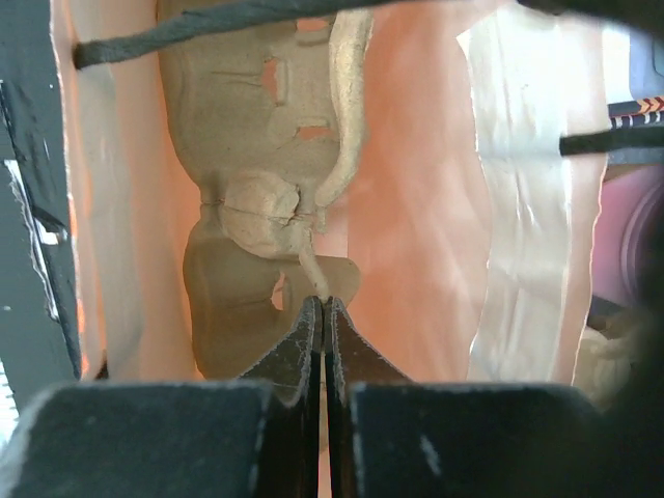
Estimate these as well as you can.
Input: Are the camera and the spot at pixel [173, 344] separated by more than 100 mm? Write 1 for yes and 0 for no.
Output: 1
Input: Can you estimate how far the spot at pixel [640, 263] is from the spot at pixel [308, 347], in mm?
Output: about 251 mm
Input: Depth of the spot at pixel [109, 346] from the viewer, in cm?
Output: about 11.2 cm
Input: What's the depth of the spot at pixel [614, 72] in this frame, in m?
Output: about 0.370 m
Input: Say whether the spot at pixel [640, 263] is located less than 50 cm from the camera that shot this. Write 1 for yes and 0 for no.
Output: 1
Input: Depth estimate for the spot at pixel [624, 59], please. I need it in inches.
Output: about 14.5 in
